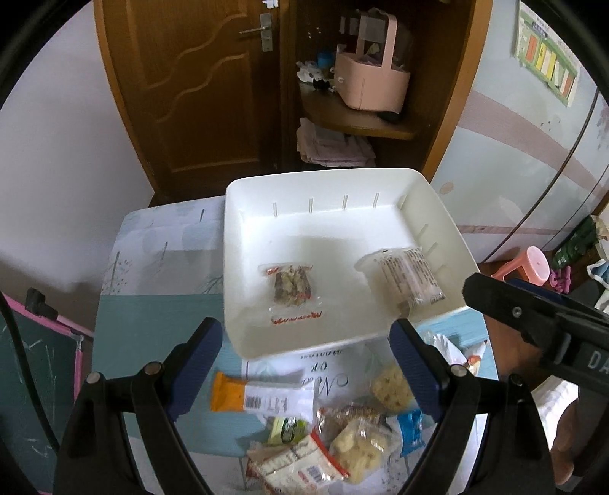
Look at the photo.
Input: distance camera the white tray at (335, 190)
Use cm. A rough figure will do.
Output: That's 36 centimeters.
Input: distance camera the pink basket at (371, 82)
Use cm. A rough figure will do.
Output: That's 47 centimeters.
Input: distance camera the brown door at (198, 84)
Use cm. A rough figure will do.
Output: That's 76 centimeters.
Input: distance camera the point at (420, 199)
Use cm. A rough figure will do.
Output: That's 37 centimeters.
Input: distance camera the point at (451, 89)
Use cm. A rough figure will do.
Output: That's 34 centimeters.
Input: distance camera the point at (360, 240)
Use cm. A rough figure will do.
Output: That's 37 centimeters.
